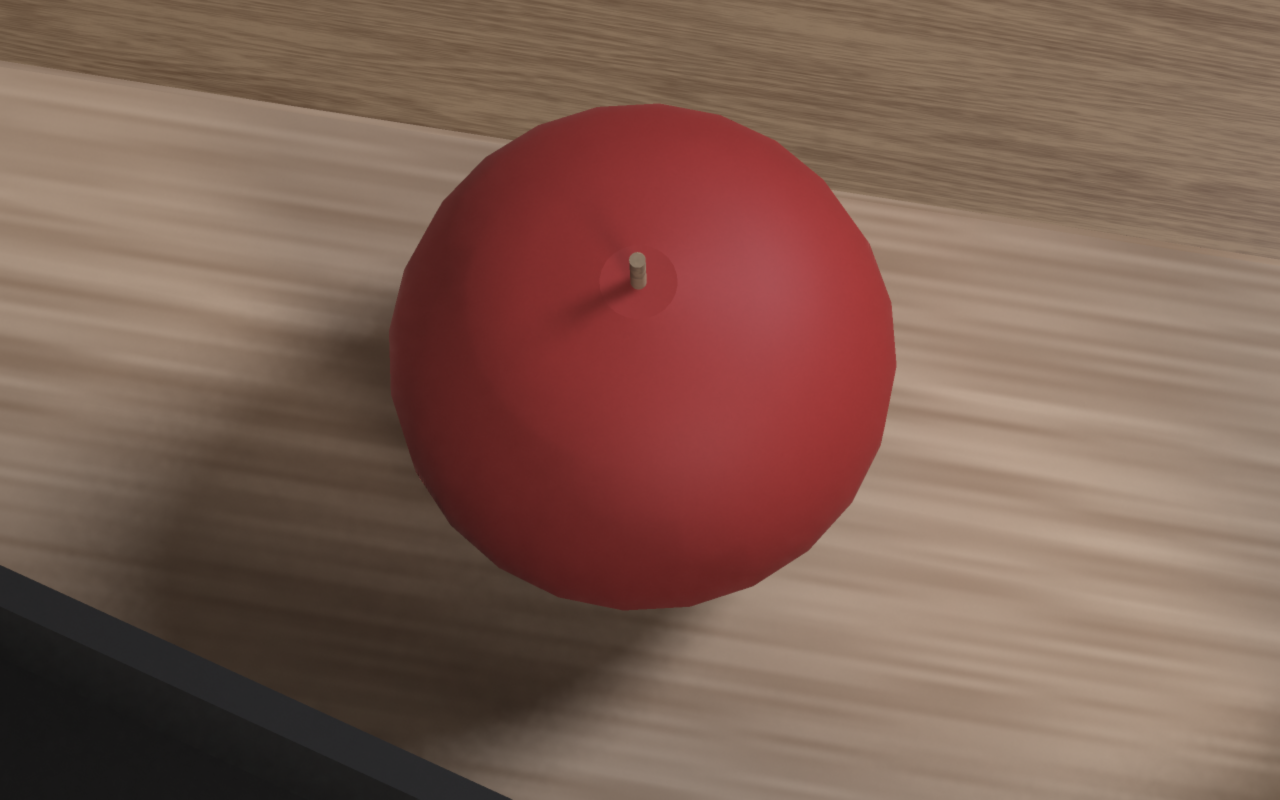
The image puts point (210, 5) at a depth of 1272mm.
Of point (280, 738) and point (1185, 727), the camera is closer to point (280, 738).
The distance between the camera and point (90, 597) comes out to 539mm.
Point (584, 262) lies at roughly 474mm from the camera.
